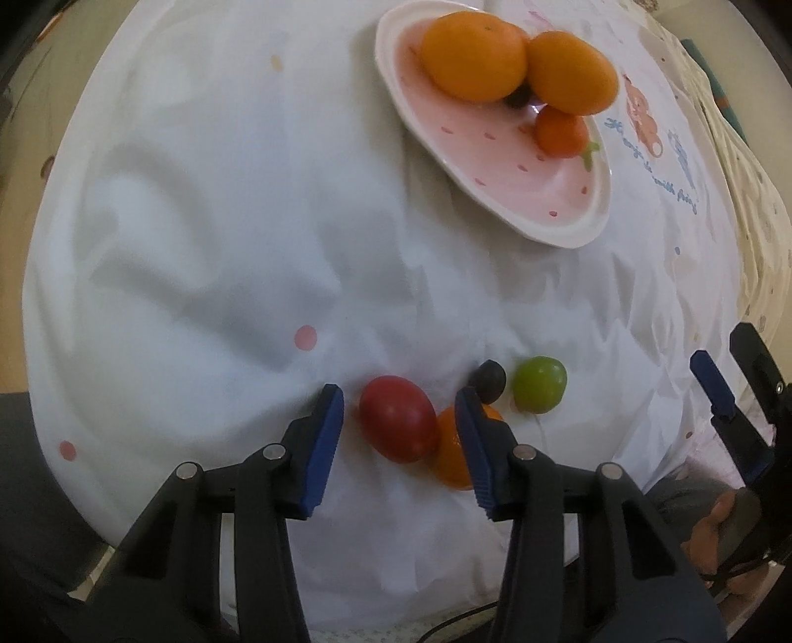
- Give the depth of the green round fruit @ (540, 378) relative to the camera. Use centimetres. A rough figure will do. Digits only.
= 15
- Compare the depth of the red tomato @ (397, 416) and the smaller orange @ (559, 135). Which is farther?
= smaller orange
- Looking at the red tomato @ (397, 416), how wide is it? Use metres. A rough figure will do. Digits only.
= 0.03
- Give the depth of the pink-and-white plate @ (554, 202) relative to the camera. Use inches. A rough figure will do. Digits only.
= 7
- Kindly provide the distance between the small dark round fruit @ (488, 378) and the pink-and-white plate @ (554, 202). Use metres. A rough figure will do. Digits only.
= 0.13
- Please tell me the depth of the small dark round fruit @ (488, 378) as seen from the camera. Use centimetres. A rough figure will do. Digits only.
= 14
